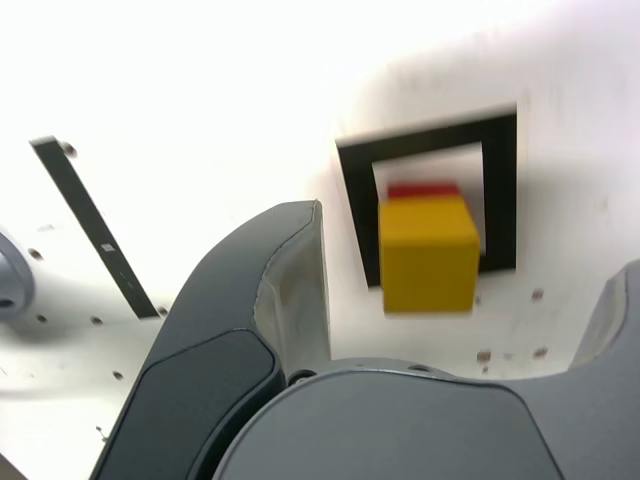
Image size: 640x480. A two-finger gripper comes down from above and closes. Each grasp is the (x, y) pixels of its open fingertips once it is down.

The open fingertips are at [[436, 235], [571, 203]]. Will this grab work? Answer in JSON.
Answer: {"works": false, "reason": "finger_hits_object"}

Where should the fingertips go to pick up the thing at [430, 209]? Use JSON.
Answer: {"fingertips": [[360, 247], [486, 246]]}

